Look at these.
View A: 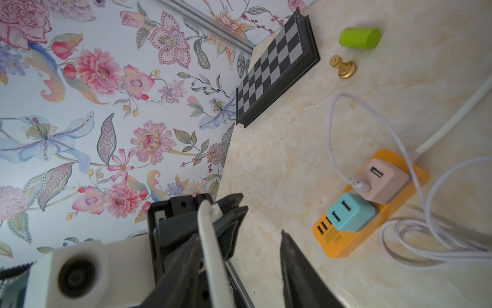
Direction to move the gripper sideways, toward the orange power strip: right.
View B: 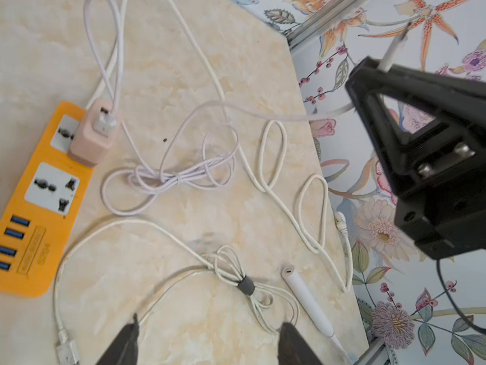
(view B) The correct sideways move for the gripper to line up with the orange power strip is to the left.
